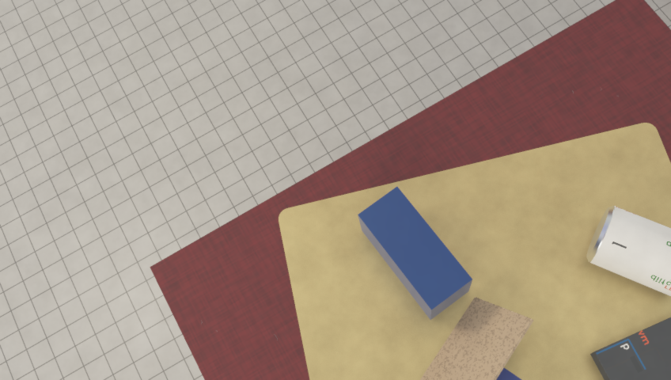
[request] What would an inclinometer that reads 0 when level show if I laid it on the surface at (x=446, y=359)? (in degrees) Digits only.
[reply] 46
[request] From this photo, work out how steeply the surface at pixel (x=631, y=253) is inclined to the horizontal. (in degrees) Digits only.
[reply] 32
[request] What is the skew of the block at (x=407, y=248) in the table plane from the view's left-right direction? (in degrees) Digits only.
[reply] 55
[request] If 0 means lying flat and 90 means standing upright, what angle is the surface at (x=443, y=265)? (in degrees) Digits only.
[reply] 0
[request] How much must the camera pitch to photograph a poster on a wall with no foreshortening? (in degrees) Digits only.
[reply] 70
